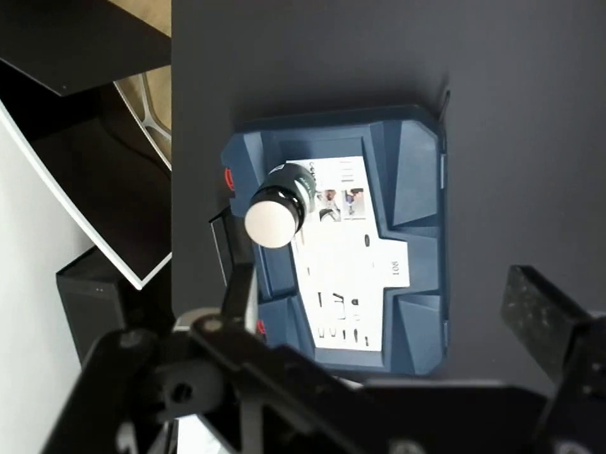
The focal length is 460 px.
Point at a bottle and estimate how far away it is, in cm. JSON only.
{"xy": [281, 202], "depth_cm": 47.3}
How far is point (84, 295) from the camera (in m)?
1.306
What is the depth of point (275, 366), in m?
0.092
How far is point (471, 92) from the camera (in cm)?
56.8
